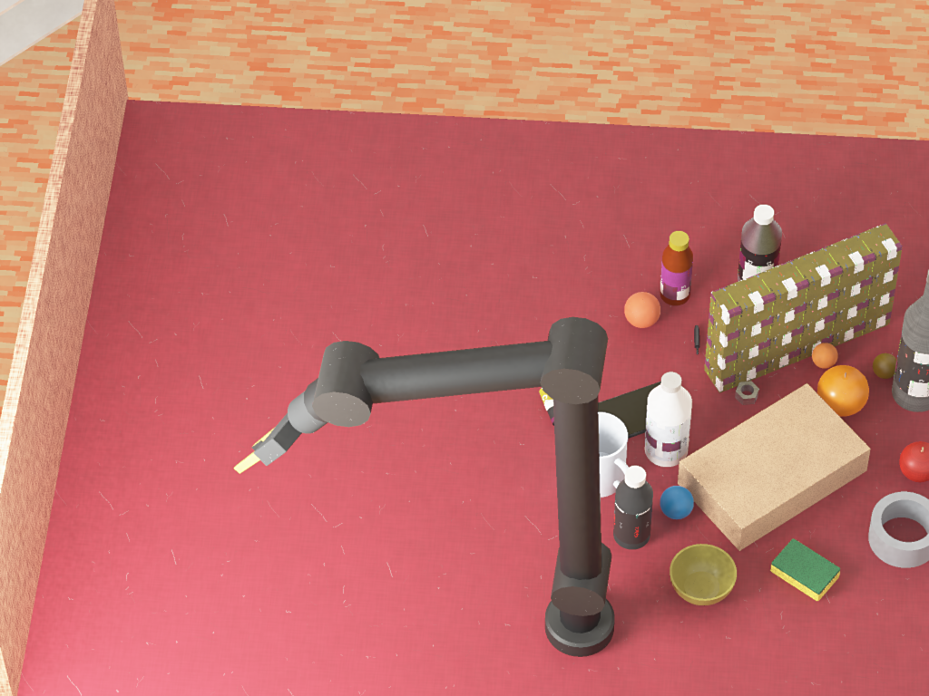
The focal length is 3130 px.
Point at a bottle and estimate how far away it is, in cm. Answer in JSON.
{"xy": [759, 243], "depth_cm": 487.6}
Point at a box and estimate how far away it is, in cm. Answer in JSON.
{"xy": [773, 466], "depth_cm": 470.1}
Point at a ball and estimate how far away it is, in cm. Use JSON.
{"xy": [884, 365], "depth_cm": 484.1}
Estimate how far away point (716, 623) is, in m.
4.609
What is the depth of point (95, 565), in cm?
467.9
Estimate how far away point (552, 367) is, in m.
4.030
